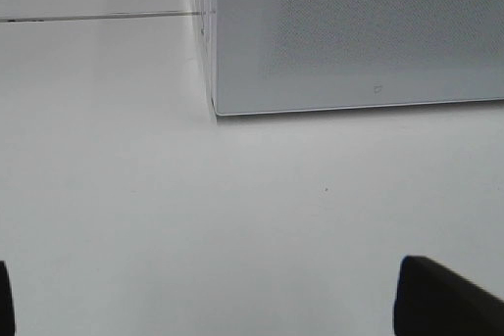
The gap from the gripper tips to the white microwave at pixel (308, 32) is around 14.9 in.
